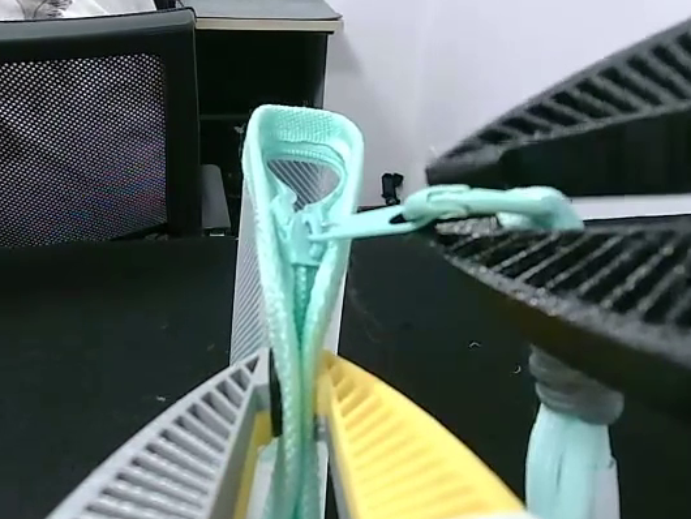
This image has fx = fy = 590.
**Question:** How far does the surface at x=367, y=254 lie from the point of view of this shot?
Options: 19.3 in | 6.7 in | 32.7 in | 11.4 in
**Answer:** 19.3 in

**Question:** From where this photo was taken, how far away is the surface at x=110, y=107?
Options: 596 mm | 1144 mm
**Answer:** 596 mm

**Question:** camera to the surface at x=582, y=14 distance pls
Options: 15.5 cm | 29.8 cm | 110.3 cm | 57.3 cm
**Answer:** 110.3 cm

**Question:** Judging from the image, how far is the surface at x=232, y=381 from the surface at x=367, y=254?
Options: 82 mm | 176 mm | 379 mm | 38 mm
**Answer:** 379 mm

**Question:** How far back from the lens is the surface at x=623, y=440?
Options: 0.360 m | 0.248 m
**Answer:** 0.360 m

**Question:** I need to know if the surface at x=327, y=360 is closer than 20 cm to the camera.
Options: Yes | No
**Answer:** Yes

